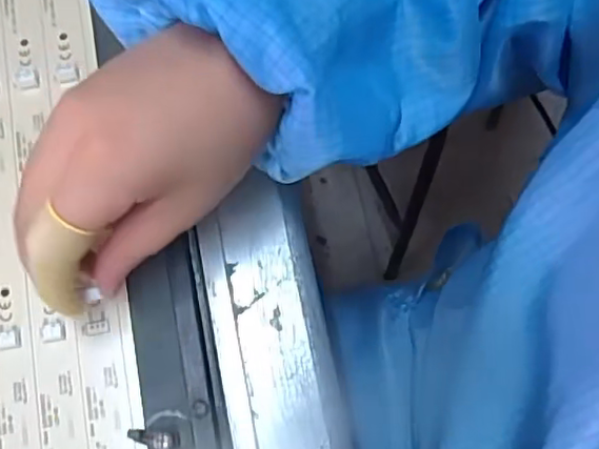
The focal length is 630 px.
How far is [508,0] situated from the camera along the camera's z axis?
1.019ft

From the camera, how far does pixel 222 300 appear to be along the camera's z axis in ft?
0.904

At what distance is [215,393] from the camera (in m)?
0.266

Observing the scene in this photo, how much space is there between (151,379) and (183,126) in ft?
0.376

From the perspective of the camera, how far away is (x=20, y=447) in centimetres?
25.1

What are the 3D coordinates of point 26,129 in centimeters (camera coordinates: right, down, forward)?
(-13.6, -4.5, 30.8)

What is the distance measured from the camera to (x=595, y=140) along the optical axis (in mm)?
281

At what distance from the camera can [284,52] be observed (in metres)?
0.209

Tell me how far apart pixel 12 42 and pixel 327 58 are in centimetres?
17.8

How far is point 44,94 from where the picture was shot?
31.8 centimetres

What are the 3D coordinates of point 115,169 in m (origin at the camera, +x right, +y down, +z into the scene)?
(-0.063, -0.017, 0.212)

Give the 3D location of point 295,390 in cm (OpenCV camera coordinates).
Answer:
(-0.3, 7.1, 26.0)

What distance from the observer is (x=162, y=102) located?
0.722ft

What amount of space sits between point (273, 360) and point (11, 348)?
118mm

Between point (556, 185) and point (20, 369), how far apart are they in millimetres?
252

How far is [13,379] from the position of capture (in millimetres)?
261

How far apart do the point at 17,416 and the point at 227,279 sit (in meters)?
0.111

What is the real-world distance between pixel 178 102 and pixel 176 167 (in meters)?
0.022
